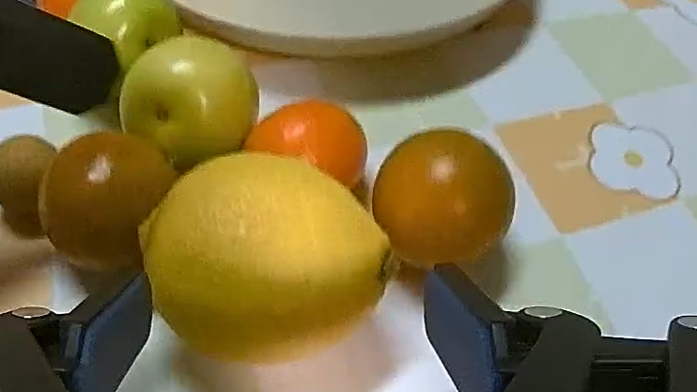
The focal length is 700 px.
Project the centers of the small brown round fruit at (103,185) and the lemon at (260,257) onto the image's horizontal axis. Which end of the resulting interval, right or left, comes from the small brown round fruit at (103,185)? left
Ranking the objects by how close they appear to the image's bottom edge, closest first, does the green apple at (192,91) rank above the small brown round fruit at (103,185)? no
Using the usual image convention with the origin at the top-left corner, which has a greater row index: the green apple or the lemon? the lemon
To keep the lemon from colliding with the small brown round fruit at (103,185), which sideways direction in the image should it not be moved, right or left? left
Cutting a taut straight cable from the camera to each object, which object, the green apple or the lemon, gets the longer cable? the green apple
